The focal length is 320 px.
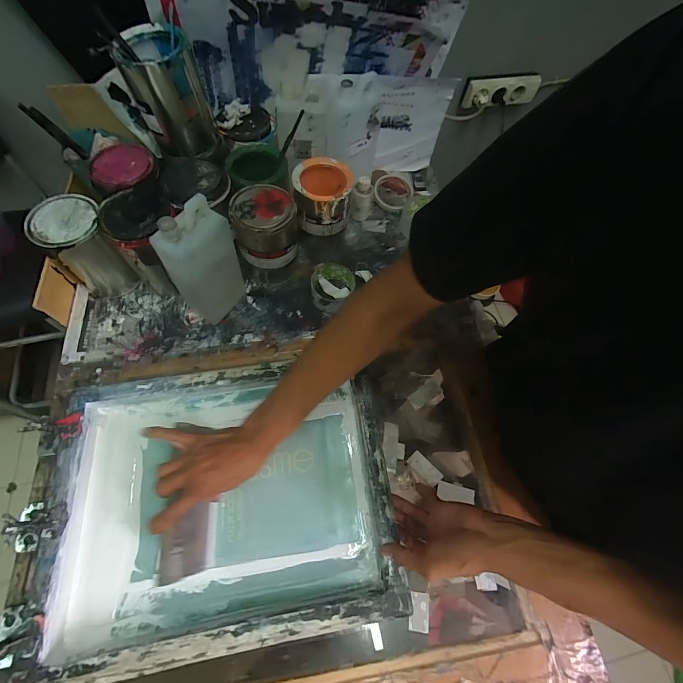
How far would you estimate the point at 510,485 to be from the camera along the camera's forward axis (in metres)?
0.50

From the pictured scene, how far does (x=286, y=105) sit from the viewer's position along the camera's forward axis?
0.56 m

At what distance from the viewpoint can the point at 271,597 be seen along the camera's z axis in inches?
16.84

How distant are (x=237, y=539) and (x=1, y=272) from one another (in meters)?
0.83

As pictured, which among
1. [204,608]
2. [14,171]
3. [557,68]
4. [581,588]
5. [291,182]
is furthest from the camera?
[557,68]

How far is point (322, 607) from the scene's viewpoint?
399 millimetres

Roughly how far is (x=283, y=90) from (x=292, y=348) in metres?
0.45

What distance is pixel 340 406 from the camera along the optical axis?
1.759ft

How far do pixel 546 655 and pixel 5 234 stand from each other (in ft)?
4.12

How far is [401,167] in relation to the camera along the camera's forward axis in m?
0.79

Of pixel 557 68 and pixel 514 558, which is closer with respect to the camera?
pixel 514 558

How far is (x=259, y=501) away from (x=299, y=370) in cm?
23.4

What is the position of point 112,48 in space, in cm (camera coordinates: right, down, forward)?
(-32.2, -40.9, 43.1)

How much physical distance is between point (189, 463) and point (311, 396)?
0.567ft

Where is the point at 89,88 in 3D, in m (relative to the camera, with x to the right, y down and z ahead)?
(-0.466, -0.467, 0.568)

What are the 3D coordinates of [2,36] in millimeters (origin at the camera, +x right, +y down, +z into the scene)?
(-609, -548, 546)

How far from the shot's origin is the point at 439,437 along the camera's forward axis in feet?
1.76

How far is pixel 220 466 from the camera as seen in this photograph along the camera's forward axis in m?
0.39

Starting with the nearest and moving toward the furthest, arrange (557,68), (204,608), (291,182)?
(204,608)
(291,182)
(557,68)

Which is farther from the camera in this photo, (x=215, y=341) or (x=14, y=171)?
(x=14, y=171)

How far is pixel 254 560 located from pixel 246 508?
0.219 ft

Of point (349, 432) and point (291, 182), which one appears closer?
point (349, 432)

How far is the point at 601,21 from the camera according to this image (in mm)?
855
